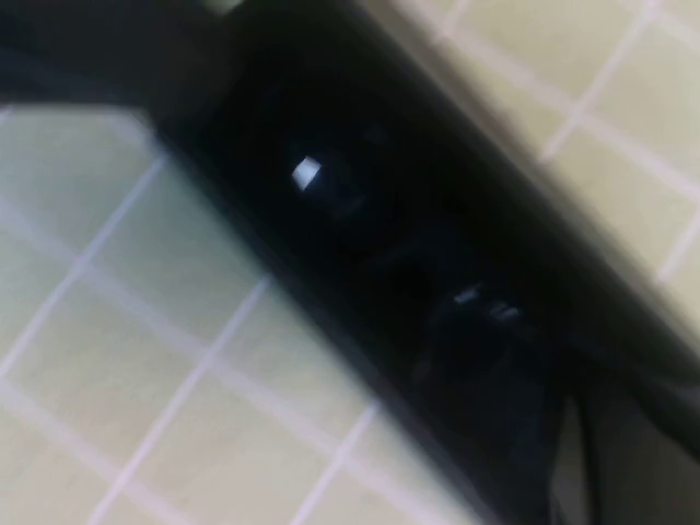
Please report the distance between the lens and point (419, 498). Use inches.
It's 7.6 inches away.

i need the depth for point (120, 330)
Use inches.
It's roughly 7.8 inches from the lens.

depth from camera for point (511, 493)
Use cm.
18.7 centimetres, roughly.

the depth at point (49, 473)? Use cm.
Roughly 19.3 centimetres.

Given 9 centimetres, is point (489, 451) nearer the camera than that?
No.

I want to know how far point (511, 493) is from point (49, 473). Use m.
0.132 metres

